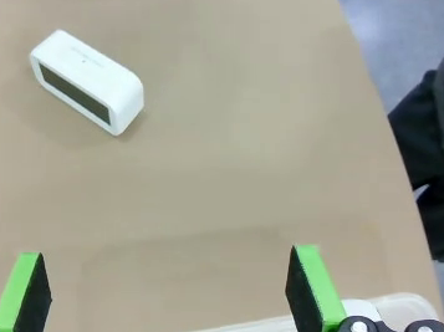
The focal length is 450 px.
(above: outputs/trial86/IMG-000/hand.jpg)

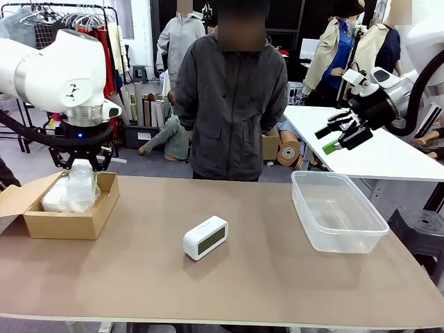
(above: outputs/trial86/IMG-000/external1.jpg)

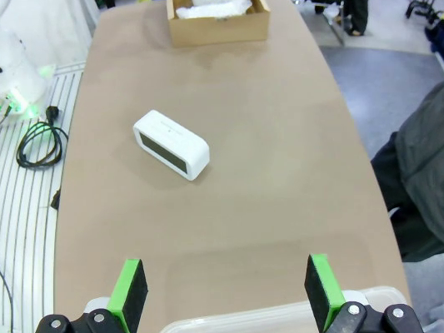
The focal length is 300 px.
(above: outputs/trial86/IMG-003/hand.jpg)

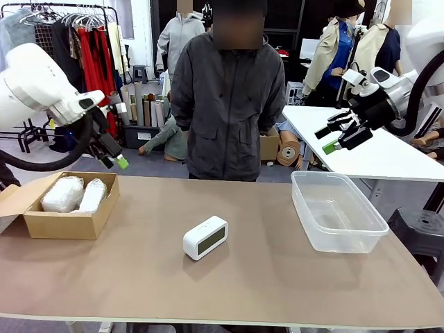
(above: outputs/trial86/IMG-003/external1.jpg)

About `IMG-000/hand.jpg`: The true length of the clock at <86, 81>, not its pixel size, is 14.0 centimeters.
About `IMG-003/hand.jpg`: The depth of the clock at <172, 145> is 48.2 centimeters.
